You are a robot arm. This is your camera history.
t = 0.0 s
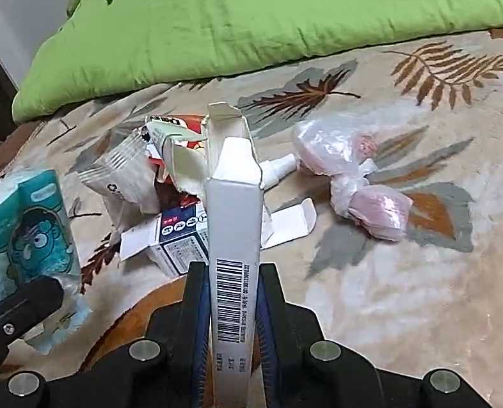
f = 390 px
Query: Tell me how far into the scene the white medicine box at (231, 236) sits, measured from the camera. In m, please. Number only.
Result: 0.096
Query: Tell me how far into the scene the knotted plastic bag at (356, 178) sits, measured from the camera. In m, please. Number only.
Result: 0.256
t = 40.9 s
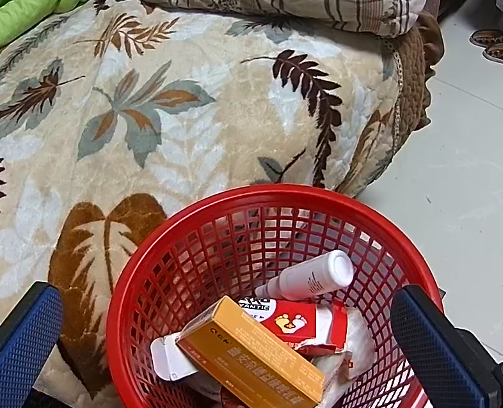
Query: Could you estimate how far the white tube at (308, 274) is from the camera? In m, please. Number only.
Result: 0.302
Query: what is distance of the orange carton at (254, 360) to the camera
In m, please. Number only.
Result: 0.247
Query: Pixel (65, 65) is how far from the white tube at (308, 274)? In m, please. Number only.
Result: 0.428
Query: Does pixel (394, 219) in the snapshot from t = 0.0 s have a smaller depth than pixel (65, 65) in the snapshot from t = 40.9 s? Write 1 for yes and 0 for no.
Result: 1
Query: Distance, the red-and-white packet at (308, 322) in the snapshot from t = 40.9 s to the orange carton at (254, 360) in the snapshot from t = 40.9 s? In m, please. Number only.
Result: 0.057
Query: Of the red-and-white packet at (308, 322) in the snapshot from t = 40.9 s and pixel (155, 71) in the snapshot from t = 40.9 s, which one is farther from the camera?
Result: pixel (155, 71) in the snapshot from t = 40.9 s
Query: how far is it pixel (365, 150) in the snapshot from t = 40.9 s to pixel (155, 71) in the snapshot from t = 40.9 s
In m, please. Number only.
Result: 0.288
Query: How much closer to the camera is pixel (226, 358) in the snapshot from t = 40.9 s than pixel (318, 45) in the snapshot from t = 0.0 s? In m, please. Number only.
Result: 0.224
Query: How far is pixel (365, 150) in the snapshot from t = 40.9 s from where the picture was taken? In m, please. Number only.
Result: 0.504
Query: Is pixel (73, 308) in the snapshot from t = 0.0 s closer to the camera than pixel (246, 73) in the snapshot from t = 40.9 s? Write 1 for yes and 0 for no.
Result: 1
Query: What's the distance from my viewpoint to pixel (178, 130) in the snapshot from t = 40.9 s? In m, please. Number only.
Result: 0.361
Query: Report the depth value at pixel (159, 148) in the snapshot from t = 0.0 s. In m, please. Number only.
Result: 0.254
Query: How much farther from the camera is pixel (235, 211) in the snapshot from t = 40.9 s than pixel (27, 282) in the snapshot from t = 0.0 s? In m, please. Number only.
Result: 0.137
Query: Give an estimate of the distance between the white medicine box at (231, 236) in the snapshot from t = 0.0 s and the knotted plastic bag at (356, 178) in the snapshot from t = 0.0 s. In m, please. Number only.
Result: 0.179
